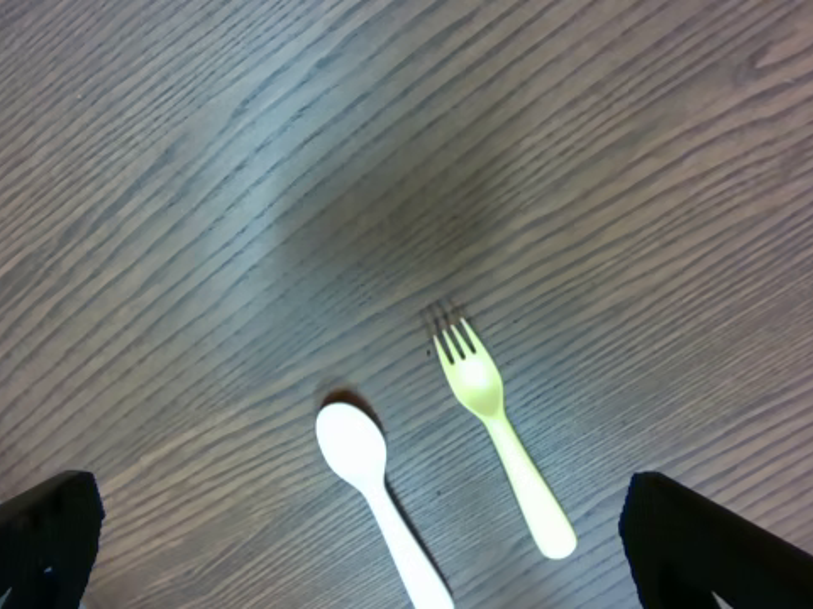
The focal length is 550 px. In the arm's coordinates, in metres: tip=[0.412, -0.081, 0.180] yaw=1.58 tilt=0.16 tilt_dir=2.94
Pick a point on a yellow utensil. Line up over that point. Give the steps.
Yellow utensil: at (471, 373)
Going straight down, the gripper lands at: (342, 272)
Error right in the picture ≈ 0.066 m
Error up in the picture ≈ -0.052 m
Picture right, in the arm's axes = (cos(yaw), sin(yaw)) = (cos(1.58), sin(1.58)) = (-0.009, 1.000)
Picture up, in the arm's axes = (-sin(yaw), cos(yaw)) = (-1.000, -0.009)
Move = error right · picture right + error up · picture up = 0.066 · (-0.009, 1.000) + (-0.052) · (-1.000, -0.009) = (0.051, 0.066) m
Goal = tip + move = (0.412, -0.081) + (0.051, 0.066) = (0.463, -0.015) m
Distance to move = √(0.051² + 0.066²) = 0.083 m
Lined up before the move (within 0.02 m)? 0.083 ≥ 0.02, so no
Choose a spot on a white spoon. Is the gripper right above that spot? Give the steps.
White spoon: at (348, 432)
Going straight down, the gripper lands at: (342, 272)
Error right in the picture ≈ 0.002 m
Error up in the picture ≈ -0.086 m
Picture right, in the arm's axes = (cos(yaw), sin(yaw)) = (cos(1.58), sin(1.58)) = (-0.009, 1.000)
Picture up, in the arm's axes = (-sin(yaw), cos(yaw)) = (-1.000, -0.009)
Move = error right · picture right + error up · picture up = 0.002 · (-0.009, 1.000) + (-0.086) · (-1.000, -0.009) = (0.086, 0.003) m
Goal = tip + move = (0.412, -0.081) + (0.086, 0.003) = (0.498, -0.078) m
Distance to move = √(0.086² + 0.003²) = 0.086 m
Lined up (within 0.02 m)? 0.086 ≥ 0.02, so no
